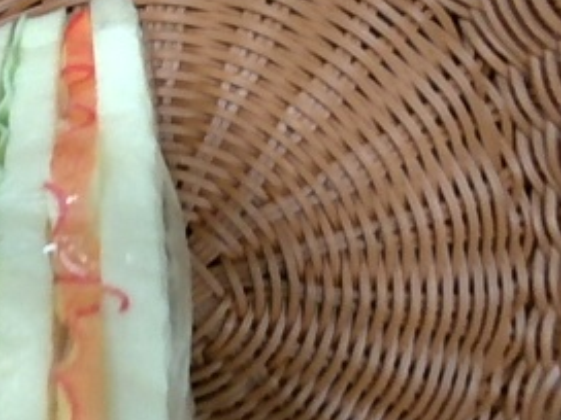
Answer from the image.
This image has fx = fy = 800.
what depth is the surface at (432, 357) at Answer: 24.9 centimeters
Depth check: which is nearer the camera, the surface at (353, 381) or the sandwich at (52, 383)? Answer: the sandwich at (52, 383)
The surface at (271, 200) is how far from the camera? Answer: 23.7 centimeters
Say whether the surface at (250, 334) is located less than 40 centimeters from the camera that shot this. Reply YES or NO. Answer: YES
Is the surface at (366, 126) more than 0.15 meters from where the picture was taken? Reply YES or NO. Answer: YES
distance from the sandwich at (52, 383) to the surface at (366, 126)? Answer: 12.4 centimeters
